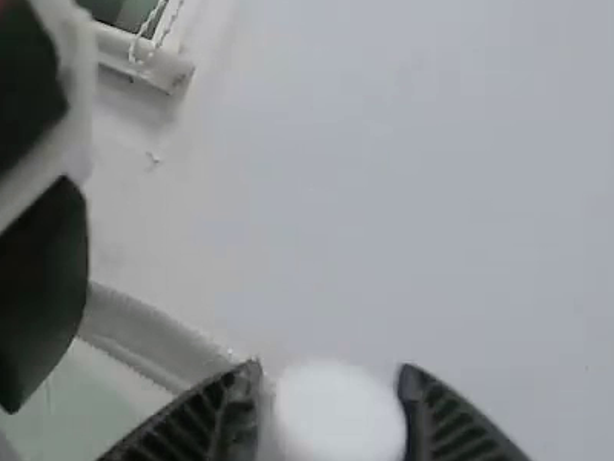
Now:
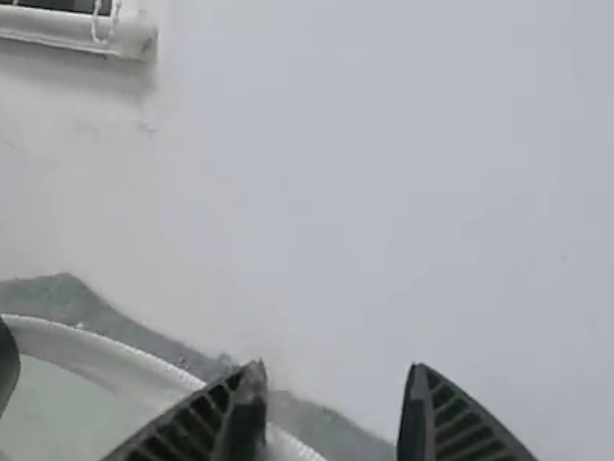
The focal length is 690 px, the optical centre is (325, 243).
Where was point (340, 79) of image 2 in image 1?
[373, 159]
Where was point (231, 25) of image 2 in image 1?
[273, 81]
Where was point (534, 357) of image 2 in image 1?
out of view
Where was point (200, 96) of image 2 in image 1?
[221, 141]
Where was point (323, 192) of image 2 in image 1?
[325, 268]
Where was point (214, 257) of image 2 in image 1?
[187, 309]
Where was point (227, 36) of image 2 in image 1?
[267, 90]
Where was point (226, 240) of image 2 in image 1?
[205, 294]
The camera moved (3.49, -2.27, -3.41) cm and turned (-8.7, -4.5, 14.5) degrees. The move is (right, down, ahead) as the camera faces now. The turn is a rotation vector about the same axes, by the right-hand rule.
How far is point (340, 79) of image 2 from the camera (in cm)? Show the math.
Match in image 1: (373, 159)
Lens distortion: small
Corrected for the turn = (373, 159) rotated by (8.7, 4.5, -14.5) degrees = (393, 33)
Disparity in x = 393 - 340 = 53 px
Pixels from centre = 393 - 325 = 68 px
Depth = (focal length * move right - pixels from centre * move ahead) / disparity = (690 * 3.49 - 68 * (-3.41)) / 53 = (2408.1 - (-231.88)) / 53 = 2639.98 / 53 = 49.8 cm
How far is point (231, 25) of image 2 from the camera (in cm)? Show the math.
Match in image 1: (273, 81)
Lens distortion: small
Corrected for the turn = (273, 81) rotated by (8.7, 4.5, -14.5) degrees = (272, -20)
Disparity in y = -20 - 25 = -45 px
Pixels from centre = -20 - 243 = -263 px
Depth = (focal length * move down - pixels from centre * move ahead) / disparity = (690 * (-2.27) - (-263) * (-3.41)) / (-45) = (-1566.3 - 896.83) / (-45) = -2463.13 / (-45) = 54.7 cm
